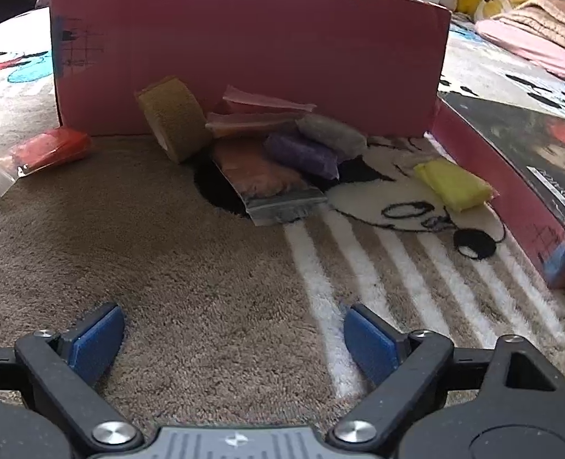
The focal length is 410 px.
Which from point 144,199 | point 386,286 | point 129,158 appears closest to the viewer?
point 386,286

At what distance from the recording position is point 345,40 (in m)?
0.249

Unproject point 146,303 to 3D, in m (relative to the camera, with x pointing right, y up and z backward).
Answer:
(-0.051, -0.029, -0.150)

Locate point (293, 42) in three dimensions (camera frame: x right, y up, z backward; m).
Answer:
(0.009, 0.118, -0.242)

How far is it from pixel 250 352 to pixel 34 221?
4.80 inches

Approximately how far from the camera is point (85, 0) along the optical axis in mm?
196

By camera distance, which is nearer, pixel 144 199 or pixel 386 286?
pixel 386 286

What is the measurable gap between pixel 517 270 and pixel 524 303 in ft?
0.080

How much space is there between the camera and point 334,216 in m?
0.211

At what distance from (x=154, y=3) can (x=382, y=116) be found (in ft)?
0.582

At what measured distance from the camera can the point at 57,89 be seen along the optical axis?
0.227 metres

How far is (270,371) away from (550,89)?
803 millimetres

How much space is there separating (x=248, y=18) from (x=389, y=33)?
9.8 centimetres

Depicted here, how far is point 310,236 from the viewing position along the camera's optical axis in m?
0.196

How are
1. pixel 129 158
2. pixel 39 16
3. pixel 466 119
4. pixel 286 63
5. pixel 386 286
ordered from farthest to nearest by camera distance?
pixel 39 16 → pixel 466 119 → pixel 286 63 → pixel 129 158 → pixel 386 286

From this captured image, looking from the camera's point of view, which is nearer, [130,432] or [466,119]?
[130,432]

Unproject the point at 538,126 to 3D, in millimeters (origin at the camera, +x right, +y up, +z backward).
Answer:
(236, 89, -313)

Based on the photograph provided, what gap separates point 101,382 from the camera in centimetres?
12.0

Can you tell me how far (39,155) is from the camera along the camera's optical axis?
19.7cm

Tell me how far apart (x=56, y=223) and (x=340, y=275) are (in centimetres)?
13.5

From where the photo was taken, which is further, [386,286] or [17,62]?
[17,62]

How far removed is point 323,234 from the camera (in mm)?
199

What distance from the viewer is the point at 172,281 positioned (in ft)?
0.525
